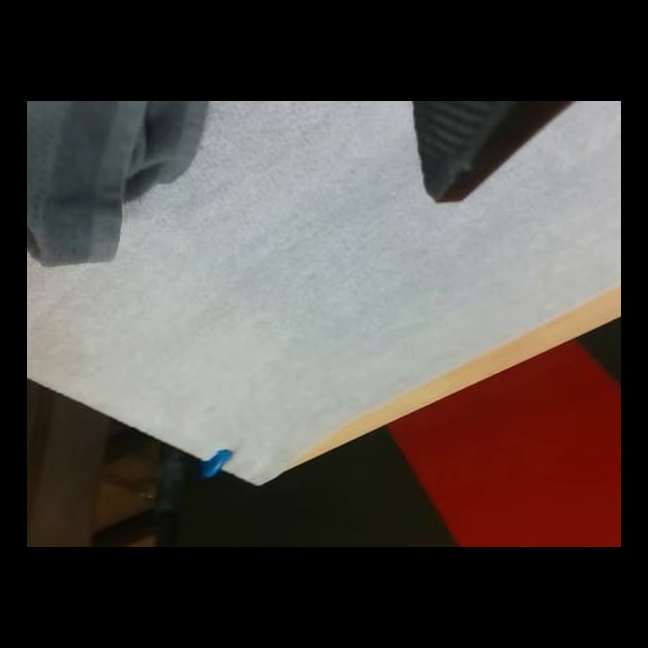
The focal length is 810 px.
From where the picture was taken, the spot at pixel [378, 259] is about 62.4 cm away.
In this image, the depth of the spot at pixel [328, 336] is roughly 69.2 cm.
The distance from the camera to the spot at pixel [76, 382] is 72.6 cm.
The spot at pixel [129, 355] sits 69.9 cm from the camera.
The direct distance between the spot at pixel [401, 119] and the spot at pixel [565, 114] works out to 10.2 cm.
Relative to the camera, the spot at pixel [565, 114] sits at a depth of 53.2 cm.
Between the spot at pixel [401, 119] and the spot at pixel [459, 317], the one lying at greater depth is the spot at pixel [459, 317].
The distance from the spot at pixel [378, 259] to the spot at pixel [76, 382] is 30.5 cm.
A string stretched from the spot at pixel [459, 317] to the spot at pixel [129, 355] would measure 28.5 cm.
